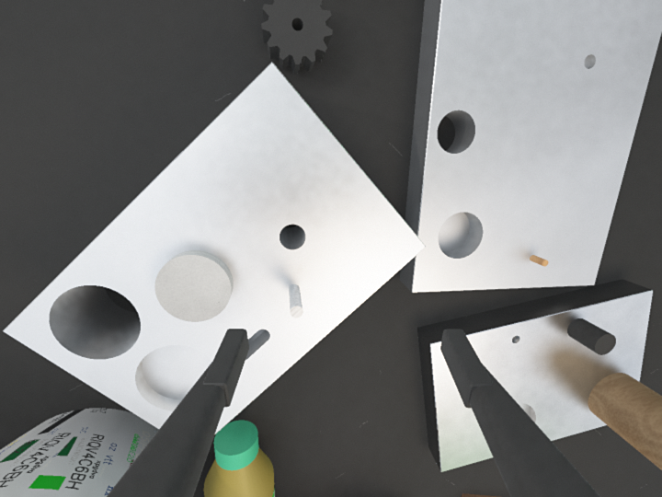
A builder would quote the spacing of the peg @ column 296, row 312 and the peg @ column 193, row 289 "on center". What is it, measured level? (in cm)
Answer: 5
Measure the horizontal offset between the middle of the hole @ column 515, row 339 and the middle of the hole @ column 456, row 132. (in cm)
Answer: 16
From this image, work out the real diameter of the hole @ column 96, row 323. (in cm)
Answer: 4
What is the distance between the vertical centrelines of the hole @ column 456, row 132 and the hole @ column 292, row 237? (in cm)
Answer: 11
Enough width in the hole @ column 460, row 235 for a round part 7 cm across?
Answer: no
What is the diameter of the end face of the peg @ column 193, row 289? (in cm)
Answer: 4
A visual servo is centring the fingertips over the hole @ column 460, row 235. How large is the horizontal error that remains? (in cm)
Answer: 10
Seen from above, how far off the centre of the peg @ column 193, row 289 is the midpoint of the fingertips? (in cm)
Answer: 6
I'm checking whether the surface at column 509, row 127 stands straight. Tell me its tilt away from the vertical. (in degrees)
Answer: 90
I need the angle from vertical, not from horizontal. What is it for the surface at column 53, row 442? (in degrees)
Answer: 13
